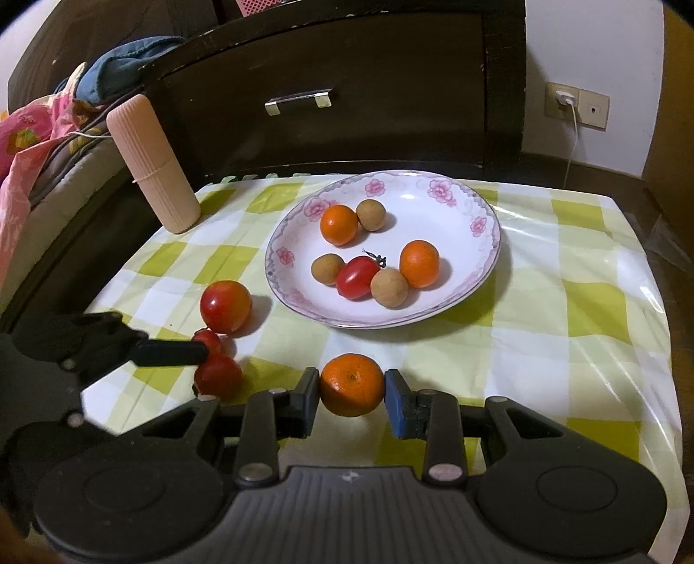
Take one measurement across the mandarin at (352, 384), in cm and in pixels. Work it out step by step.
Real span ≈ 2.9 cm
Edge pixels: (352, 353), (352, 417)
Apparent span = 417 − 353 = 64 px
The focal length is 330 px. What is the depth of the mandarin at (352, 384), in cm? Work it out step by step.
Distance = focal length × real span / apparent span = 330 × 2.9 / 64 = 15.0 cm
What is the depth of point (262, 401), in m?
0.09
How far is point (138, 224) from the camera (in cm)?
44.3
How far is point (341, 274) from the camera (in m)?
0.23
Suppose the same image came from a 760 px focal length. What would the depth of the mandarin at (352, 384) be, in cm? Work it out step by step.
Distance = focal length × real span / apparent span = 760 × 2.9 / 64 = 34.4 cm
